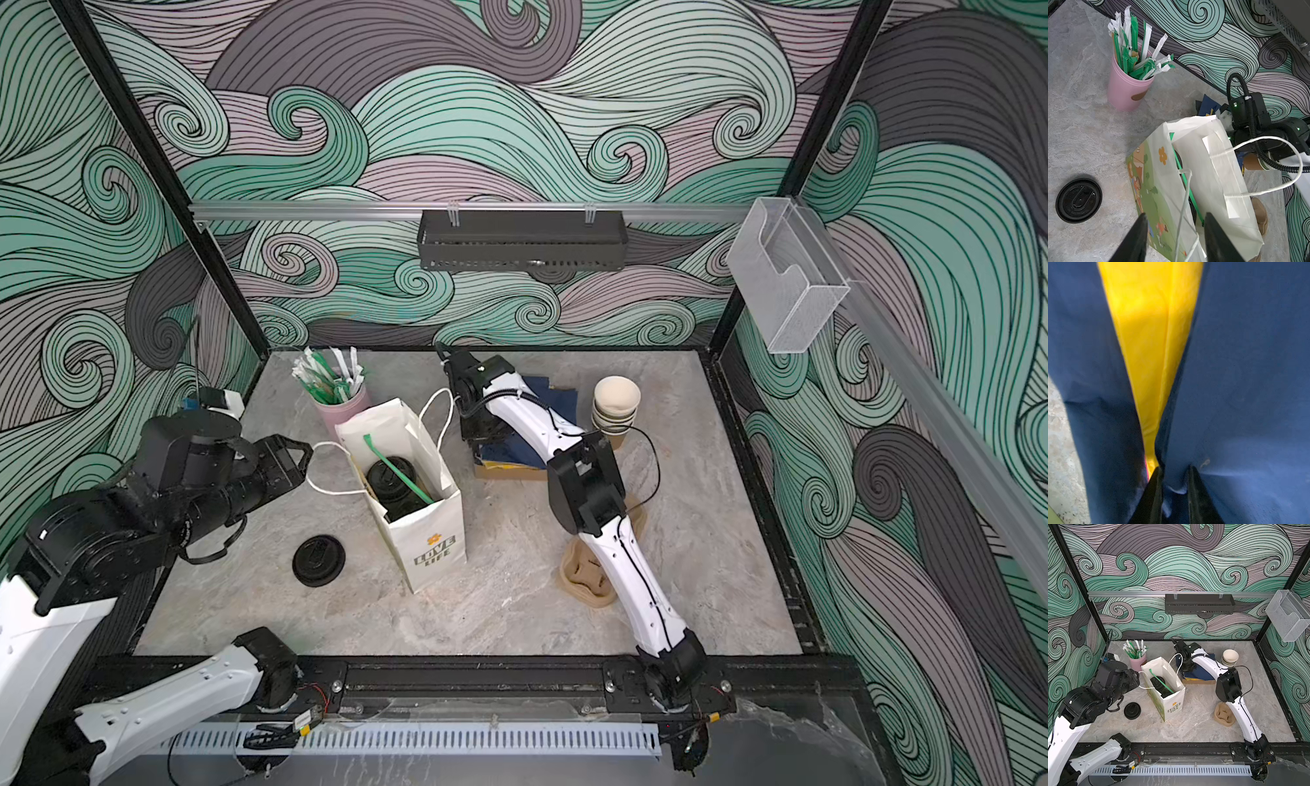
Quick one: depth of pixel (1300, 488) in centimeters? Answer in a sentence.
Measured from the camera, pixel (1300, 488) is 11 centimetres away.
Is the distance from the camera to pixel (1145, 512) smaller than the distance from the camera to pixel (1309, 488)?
yes
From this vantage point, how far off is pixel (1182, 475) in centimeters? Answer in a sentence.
From the lens, pixel (1182, 475) is about 9 centimetres away.
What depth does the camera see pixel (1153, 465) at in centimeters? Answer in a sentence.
Pixel (1153, 465) lies at roughly 11 centimetres from the camera.
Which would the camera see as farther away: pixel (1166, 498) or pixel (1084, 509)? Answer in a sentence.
Between pixel (1166, 498) and pixel (1084, 509), the greater distance from the camera belongs to pixel (1084, 509).
